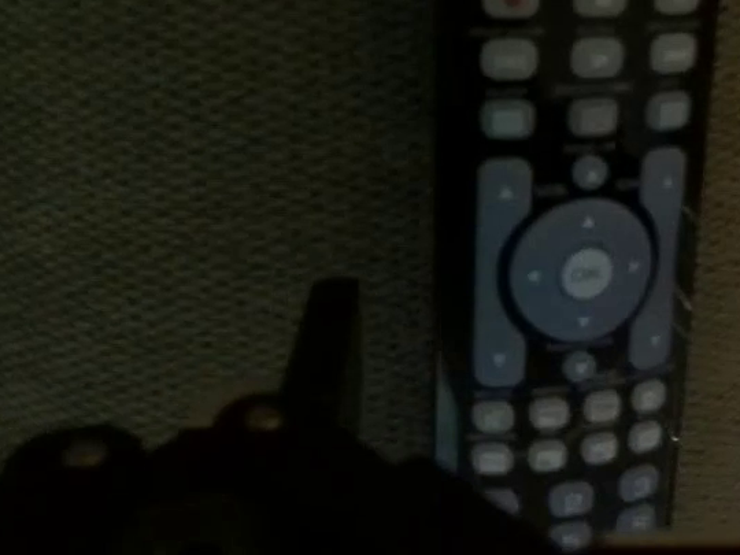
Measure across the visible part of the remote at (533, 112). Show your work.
True size ≈ 4.6 cm
Opposite edges: (440, 111), (706, 114)
Size in the image = √((706 - 440)² + (114 - 111)²) = 266 px
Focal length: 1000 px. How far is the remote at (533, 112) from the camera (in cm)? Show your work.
Depth = focal length × true size / size in the image = 1000 × 4.6 / 266 = 17.3 cm
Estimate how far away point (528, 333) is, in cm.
17.4
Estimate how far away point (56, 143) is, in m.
0.195
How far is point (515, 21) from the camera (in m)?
0.159
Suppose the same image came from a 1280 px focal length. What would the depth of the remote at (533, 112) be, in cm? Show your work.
Depth = focal length × true size / size in the image = 1280 × 4.6 / 266 = 22.1 cm
